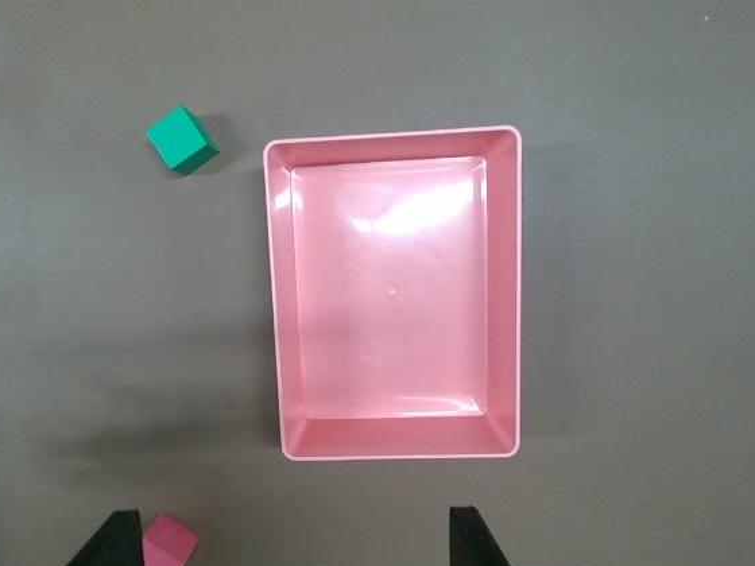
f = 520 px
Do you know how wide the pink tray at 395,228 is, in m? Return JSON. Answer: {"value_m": 0.245}
